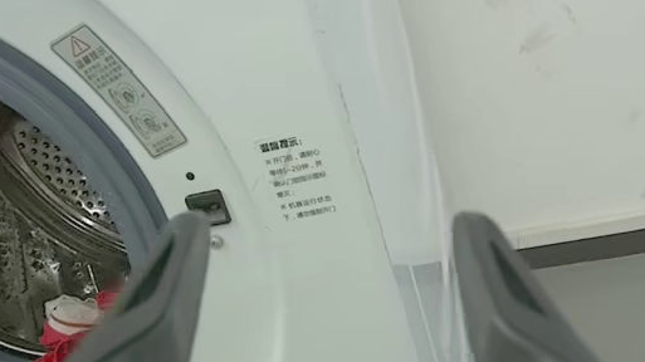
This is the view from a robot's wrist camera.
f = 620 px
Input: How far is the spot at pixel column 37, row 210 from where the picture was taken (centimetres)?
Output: around 85.5 cm
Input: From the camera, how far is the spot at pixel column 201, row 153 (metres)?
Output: around 0.353 m
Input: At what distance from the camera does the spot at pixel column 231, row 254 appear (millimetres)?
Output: around 381 mm
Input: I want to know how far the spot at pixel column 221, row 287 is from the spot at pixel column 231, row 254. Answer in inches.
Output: around 1.1 in
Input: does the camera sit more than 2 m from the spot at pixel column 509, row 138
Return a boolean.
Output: false
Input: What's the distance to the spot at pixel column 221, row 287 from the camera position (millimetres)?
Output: around 394 mm
